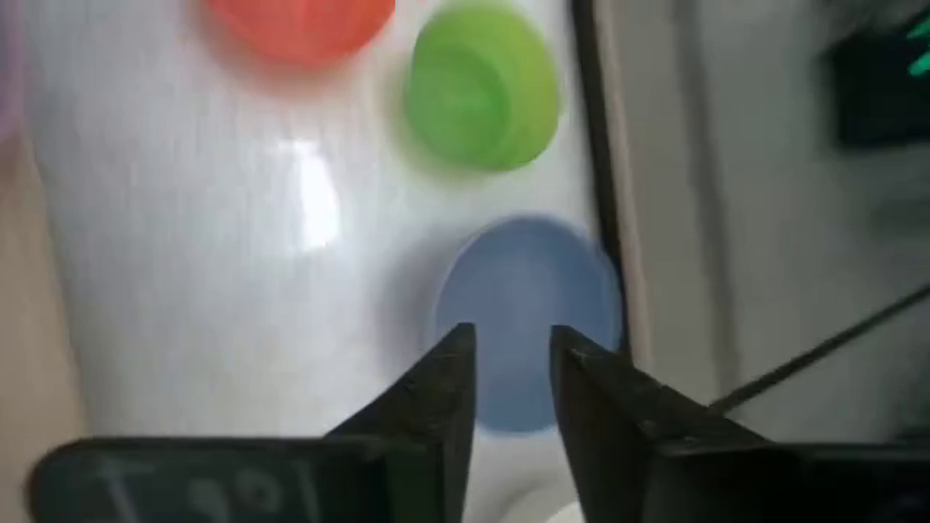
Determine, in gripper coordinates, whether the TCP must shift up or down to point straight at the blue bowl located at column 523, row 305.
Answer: down
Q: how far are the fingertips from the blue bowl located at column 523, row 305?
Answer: 30.1 centimeters
